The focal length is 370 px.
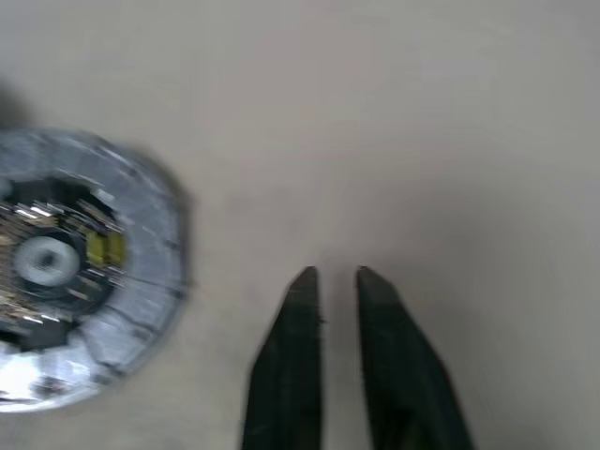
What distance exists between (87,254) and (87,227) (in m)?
0.010

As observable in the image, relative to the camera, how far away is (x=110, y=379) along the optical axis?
0.118 metres

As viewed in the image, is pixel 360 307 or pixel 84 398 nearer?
pixel 360 307

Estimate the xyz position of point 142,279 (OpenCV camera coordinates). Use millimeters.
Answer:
(-54, 19, 130)

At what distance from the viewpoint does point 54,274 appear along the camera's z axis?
12.8 cm

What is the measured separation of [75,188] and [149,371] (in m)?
0.072

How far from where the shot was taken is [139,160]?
142 millimetres

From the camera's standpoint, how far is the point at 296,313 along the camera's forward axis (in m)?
0.077

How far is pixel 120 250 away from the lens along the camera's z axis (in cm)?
13.2

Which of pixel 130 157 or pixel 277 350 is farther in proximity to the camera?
pixel 130 157

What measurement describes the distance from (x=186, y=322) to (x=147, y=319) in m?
0.013

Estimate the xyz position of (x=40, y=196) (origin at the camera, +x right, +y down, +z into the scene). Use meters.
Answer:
(-0.095, -0.011, 0.136)

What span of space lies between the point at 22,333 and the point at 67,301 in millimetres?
16

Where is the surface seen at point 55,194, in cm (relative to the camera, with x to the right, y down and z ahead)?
(-9.0, -1.1, 13.7)

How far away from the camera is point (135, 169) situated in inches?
5.47

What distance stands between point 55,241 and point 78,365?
4.5 cm

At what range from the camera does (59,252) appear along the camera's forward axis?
13.1 cm

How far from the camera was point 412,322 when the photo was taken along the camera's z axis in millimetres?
75

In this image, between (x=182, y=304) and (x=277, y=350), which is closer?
(x=277, y=350)

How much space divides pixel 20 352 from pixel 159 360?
0.044m

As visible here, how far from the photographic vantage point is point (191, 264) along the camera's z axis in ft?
0.447
